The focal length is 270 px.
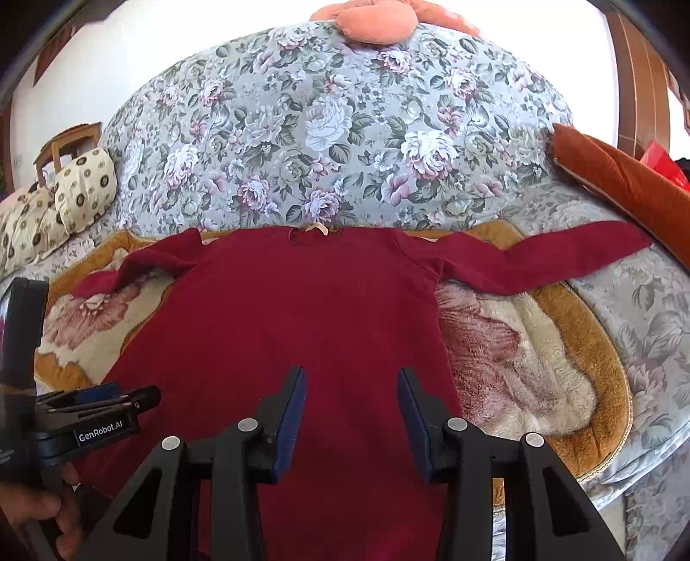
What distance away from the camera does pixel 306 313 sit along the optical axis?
11.02 inches

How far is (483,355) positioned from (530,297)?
0.134 metres

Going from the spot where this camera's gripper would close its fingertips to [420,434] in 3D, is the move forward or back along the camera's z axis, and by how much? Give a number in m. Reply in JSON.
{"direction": "back", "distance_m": 0.052}

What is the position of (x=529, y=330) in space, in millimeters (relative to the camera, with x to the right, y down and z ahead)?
(206, 28, 248)

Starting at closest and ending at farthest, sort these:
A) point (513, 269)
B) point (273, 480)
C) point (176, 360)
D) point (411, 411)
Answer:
point (273, 480) → point (411, 411) → point (176, 360) → point (513, 269)

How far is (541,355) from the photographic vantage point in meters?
0.218

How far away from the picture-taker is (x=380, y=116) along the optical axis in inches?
18.00

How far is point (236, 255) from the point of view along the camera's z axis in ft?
1.327

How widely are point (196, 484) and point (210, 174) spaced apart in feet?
2.099

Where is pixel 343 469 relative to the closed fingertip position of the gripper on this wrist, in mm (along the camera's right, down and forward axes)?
(-4, 73, 26)

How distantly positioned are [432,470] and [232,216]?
1.982ft

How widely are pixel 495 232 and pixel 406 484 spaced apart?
44.8 cm

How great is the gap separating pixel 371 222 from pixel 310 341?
352mm

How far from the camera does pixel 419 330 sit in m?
0.248

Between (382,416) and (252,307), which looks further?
(252,307)

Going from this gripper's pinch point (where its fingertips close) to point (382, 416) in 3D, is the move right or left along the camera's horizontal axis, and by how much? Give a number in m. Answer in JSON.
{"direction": "right", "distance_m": 0.025}

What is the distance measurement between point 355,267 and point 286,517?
29.8 cm

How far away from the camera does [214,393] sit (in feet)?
0.649

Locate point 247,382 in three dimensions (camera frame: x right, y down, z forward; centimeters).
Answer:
(-8.5, 6.5, 20.9)

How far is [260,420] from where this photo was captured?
3.15 inches

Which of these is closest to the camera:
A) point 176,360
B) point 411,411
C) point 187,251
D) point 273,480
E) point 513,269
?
point 273,480

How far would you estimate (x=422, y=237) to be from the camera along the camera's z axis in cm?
47.5

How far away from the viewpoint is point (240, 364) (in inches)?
8.85

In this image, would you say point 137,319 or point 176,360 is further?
point 137,319

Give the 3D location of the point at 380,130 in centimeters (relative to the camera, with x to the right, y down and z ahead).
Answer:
(7.0, -36.6, 46.6)

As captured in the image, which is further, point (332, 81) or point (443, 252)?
point (332, 81)

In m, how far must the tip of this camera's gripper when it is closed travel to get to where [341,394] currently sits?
0.080
